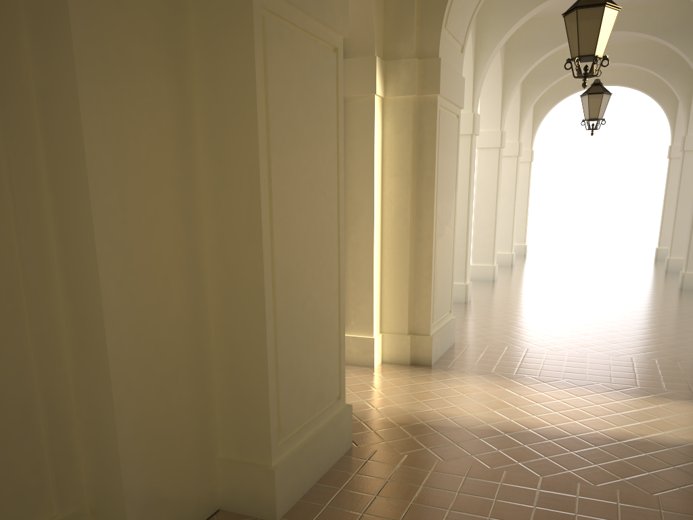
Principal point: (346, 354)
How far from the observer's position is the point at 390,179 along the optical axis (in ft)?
26.1

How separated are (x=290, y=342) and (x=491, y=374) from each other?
430 centimetres

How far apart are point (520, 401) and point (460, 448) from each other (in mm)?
1615

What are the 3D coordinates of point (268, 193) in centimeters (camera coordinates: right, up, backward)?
(-52, 107, -394)

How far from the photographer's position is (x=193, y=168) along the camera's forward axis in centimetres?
390

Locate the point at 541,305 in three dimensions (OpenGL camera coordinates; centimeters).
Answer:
(424, 107, -1293)

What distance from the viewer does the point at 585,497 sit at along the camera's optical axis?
15.5ft

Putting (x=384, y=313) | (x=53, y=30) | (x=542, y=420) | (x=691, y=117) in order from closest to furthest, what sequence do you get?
(x=53, y=30), (x=542, y=420), (x=384, y=313), (x=691, y=117)

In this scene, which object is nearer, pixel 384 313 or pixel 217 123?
pixel 217 123

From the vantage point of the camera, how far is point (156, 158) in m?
3.57

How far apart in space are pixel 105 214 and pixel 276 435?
1938mm

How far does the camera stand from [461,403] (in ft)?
22.5

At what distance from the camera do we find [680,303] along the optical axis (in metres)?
13.1

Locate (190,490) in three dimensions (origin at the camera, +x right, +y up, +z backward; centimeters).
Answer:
(-111, -96, -420)

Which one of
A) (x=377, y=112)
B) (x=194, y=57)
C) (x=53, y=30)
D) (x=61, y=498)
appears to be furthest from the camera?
(x=377, y=112)

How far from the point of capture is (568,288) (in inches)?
600

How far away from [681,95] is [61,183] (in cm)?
1915

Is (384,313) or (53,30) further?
(384,313)

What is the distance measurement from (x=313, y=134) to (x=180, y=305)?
5.49ft

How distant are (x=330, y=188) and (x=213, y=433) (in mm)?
2165

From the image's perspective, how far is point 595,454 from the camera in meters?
5.50

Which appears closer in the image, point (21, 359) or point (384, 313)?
point (21, 359)

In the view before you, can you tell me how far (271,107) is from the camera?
387 centimetres
